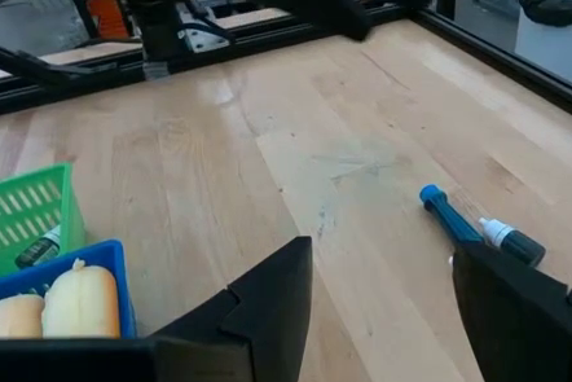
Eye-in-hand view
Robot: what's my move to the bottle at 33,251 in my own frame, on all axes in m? Go 0.245 metres to the left, 0.105 metres down and 0.179 metres forward.
